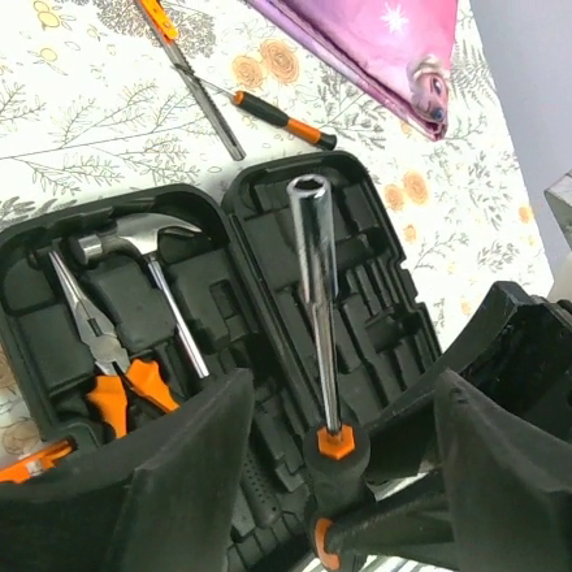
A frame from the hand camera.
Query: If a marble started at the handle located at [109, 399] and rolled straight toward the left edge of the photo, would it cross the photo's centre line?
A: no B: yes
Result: A
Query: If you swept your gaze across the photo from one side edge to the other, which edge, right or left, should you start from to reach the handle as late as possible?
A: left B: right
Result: B
